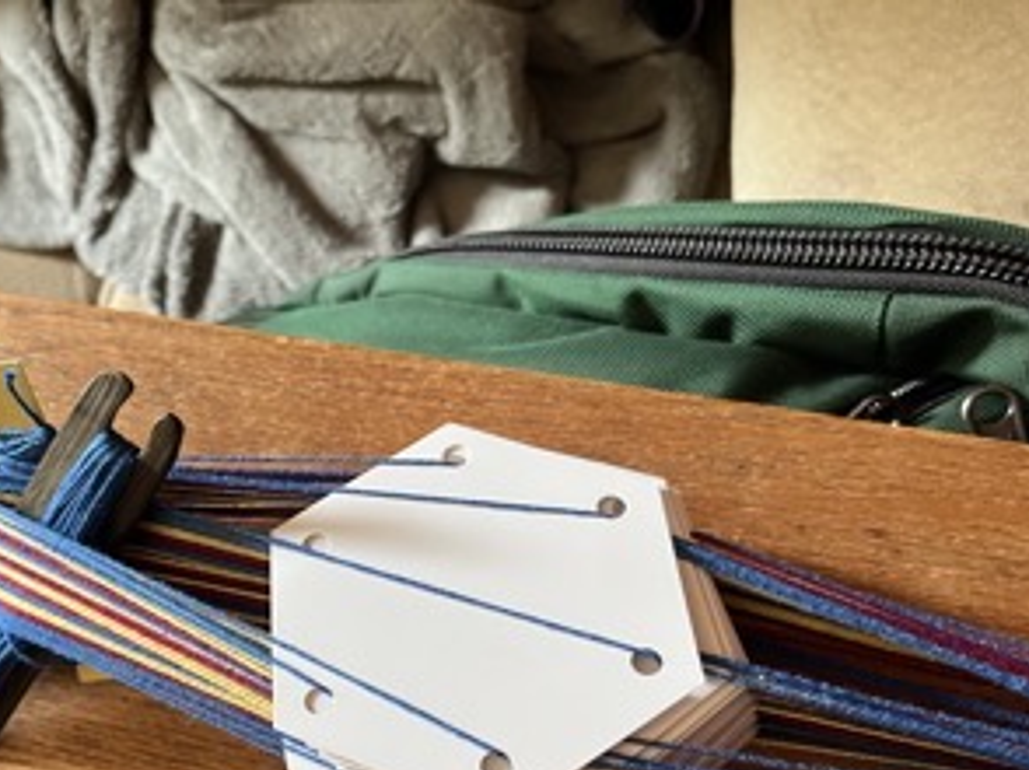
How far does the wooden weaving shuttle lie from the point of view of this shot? approx. 56.0 cm
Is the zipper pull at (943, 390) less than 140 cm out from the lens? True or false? true
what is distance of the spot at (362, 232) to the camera approx. 80.2 cm
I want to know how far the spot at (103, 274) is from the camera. approx. 85.8 cm
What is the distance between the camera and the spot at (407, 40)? approx. 77.2 cm
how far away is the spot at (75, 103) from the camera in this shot approx. 82.7 cm
